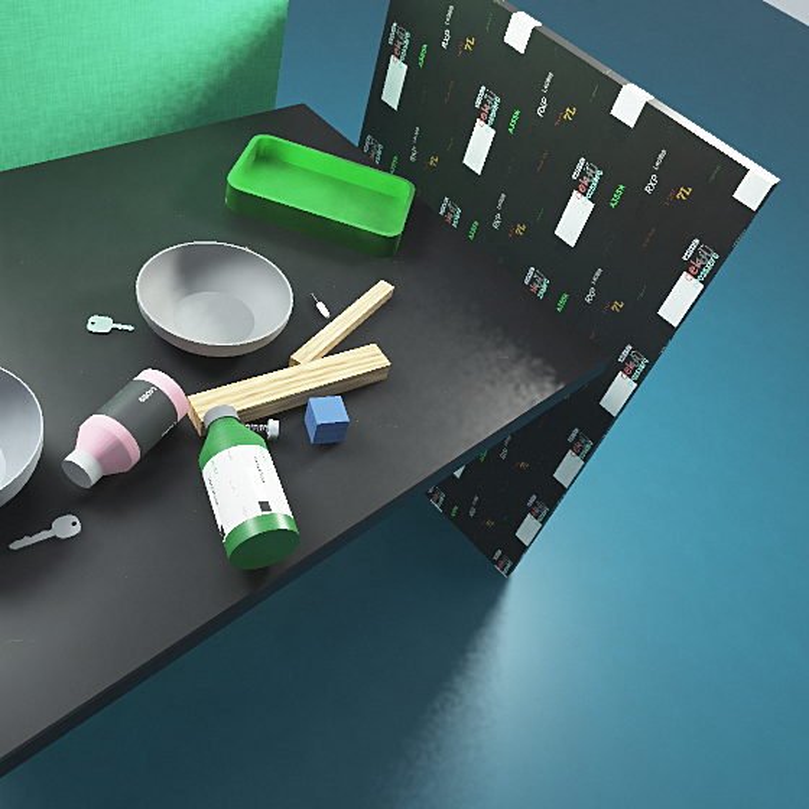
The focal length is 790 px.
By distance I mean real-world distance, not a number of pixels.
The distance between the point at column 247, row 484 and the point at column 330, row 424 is 123 mm.
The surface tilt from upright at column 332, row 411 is 90°.
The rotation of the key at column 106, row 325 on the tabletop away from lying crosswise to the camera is 4°.
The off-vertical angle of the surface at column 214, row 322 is 90°.
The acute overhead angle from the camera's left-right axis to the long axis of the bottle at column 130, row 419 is 64°.
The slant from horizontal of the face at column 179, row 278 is 36°.
